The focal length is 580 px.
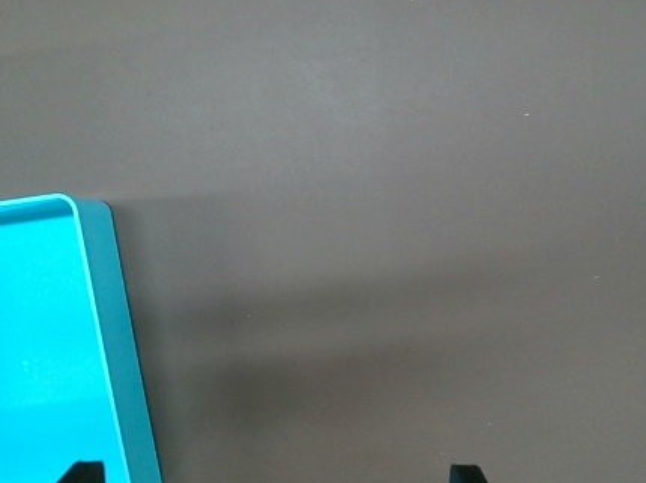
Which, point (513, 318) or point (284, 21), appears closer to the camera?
point (284, 21)

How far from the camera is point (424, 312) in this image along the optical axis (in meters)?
0.57

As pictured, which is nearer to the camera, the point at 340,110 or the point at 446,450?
the point at 340,110

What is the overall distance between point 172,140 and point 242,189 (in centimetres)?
8.1

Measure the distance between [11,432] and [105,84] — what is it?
0.36 m

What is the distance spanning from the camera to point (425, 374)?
1.908ft

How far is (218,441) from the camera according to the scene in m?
0.59

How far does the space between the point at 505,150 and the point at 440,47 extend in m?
0.12

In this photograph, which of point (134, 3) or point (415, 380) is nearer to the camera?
point (134, 3)

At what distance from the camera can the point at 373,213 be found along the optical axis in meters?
0.56

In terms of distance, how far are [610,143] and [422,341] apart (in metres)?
0.26

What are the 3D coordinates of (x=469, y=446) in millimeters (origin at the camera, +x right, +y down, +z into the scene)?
(150, 210, 591)

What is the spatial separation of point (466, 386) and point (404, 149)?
24.5 cm

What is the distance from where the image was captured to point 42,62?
21.20 inches

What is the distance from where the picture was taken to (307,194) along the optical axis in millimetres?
558

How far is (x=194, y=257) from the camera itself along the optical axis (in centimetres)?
56.3

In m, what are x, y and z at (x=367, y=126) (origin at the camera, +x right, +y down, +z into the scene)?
(0.042, -0.108, 0.552)

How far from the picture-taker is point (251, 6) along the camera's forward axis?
0.54 meters

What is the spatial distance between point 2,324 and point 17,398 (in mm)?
77

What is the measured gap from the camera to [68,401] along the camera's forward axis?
0.58m

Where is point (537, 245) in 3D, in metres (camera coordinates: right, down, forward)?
(0.208, 0.004, 0.568)
